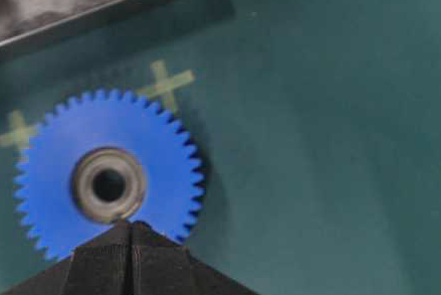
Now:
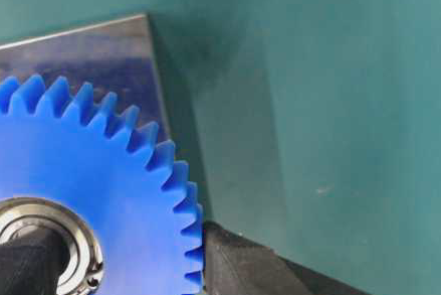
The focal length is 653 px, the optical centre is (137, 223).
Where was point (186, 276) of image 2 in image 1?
moved
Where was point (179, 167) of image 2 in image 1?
moved
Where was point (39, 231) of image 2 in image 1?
moved
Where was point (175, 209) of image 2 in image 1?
moved
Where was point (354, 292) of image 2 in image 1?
on the gripper
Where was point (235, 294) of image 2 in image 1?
on the gripper
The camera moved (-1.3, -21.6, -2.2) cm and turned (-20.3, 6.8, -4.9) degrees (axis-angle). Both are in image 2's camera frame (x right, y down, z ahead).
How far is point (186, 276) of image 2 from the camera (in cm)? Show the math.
In image 1: it moved, so can't triangulate
Depth by eye ≈ 16.0 cm
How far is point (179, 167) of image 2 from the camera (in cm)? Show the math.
In image 1: it moved, so can't triangulate
Depth by eye ≈ 16.1 cm
